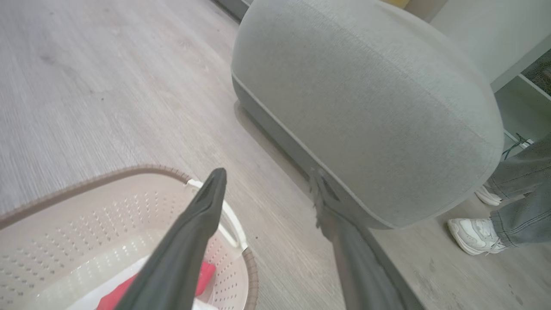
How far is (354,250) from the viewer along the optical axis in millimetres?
66

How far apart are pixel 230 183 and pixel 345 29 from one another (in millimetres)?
387

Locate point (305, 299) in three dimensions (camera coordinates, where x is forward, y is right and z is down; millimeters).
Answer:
(390, 61, 288)

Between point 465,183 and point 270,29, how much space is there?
0.450 metres

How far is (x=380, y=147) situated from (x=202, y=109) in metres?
0.466

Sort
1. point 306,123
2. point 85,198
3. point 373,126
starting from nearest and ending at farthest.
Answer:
point 85,198, point 373,126, point 306,123

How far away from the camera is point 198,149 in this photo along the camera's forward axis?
508mm

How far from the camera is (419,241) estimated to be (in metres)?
0.598

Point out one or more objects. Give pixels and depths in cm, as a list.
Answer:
- rounded grey seat (365, 107): 36.9 cm
- basket (86, 215): 25.3 cm

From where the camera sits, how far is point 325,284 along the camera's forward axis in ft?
1.386

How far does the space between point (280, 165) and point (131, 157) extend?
0.346m

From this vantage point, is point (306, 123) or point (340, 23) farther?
point (306, 123)

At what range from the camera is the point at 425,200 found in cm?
36.2

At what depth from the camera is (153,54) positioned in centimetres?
67.0

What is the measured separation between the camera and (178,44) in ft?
2.492

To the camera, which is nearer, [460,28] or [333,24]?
[333,24]

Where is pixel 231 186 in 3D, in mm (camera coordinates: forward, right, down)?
(479, -95, 88)

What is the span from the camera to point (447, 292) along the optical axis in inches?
20.45
